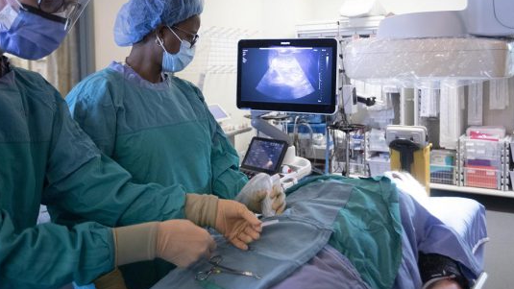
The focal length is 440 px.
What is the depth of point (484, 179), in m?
4.02
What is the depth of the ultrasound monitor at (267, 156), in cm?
247.1
